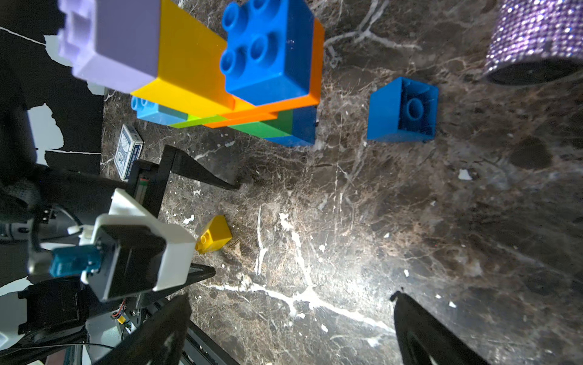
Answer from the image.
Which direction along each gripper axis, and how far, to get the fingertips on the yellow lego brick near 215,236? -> Left 89 mm, then down 71 mm, then forward 132 mm.
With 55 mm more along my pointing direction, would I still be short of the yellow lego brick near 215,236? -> Yes.
